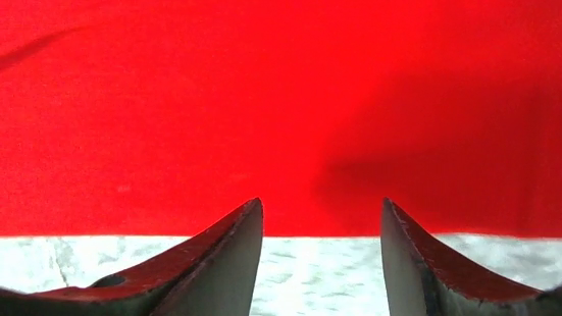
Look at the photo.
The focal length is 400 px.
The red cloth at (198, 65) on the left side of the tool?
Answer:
Yes.
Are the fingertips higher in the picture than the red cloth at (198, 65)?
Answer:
No.
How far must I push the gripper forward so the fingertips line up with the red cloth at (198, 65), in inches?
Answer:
2.2
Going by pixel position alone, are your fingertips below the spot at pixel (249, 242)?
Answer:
No.
